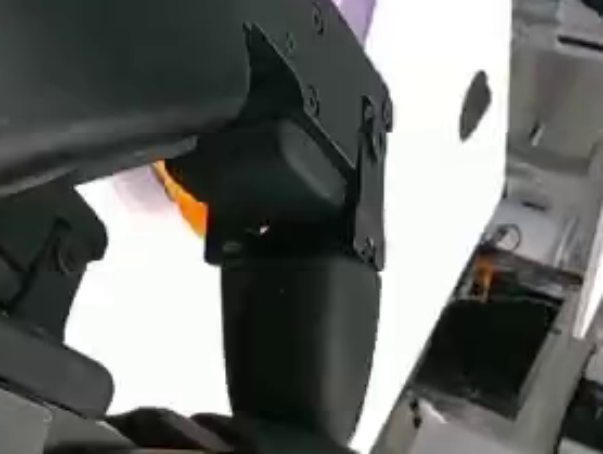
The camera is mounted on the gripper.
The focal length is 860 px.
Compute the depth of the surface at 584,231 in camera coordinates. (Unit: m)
1.386 m from the camera.

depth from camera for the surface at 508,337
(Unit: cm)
It's roughly 262.8 cm from the lens.

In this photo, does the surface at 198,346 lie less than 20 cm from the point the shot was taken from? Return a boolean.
False

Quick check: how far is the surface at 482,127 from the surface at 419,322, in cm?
I get 18.4 cm.

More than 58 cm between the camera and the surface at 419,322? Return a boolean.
True

